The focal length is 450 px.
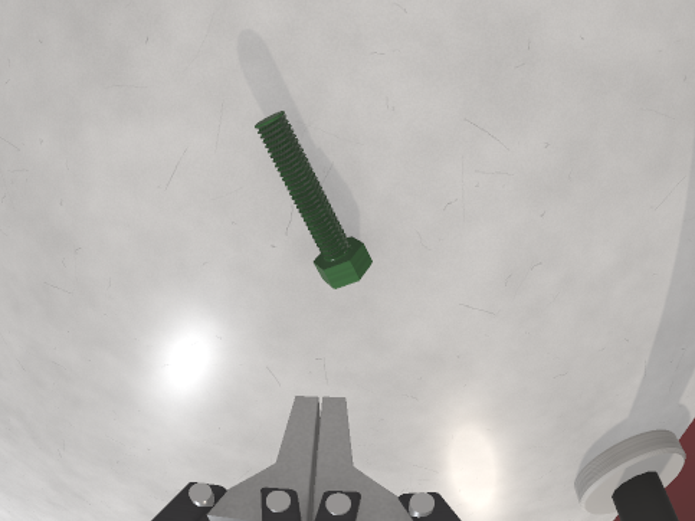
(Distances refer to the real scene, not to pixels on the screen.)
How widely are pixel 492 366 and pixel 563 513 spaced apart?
21.7 cm

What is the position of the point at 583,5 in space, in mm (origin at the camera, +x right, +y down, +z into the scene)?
(83, -91, 126)

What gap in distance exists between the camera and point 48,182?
0.559ft

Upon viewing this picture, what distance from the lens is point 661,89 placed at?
138 mm

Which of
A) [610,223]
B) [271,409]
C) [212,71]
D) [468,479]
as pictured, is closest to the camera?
[212,71]

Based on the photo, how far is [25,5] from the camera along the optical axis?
0.129m

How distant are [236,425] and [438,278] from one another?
0.490 feet

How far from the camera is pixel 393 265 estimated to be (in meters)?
0.185

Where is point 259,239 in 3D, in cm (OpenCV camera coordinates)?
(-3.6, -0.8, 18.1)

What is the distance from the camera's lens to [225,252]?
0.185 meters

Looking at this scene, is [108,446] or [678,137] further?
[108,446]

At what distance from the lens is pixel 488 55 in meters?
0.139

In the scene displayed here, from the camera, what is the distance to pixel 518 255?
0.180m

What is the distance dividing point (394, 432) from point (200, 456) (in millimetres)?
131

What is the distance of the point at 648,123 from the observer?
0.478ft

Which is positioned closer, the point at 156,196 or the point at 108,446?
the point at 156,196

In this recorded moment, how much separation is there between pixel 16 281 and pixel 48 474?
0.783 ft
